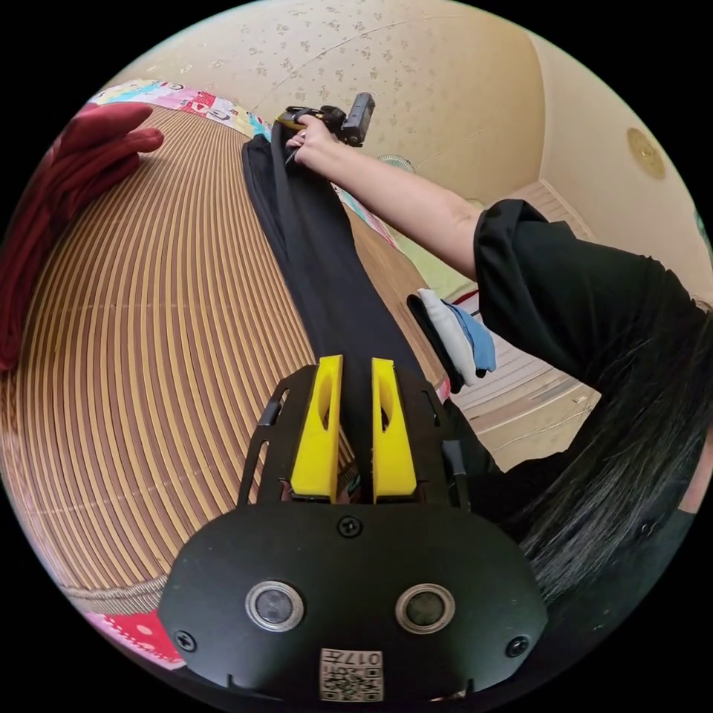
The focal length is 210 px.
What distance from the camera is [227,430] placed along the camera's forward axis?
0.117 m

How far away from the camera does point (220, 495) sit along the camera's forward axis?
9.4 cm

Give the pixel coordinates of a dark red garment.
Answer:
[67, 186]

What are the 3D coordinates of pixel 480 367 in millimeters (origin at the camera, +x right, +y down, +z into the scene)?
(499, 10, 782)

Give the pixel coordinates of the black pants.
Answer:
(327, 274)

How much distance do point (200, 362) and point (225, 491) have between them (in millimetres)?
85

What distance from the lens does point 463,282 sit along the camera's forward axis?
1.805 meters

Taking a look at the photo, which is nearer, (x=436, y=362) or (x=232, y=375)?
(x=232, y=375)

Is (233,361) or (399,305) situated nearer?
(233,361)

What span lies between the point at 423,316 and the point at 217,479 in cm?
61.7

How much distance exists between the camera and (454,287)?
6.058 feet

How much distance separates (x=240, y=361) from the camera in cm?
14.5

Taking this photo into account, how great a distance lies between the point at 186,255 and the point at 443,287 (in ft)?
6.933

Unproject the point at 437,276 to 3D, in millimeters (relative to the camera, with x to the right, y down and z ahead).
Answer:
(766, -872, 1891)

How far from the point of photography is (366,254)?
562 millimetres

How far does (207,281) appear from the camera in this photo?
14.5cm

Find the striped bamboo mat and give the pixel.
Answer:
(163, 334)

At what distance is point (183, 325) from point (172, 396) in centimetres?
5.4

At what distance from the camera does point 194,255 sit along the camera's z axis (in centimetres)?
14.1

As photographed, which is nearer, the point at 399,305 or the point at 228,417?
the point at 228,417
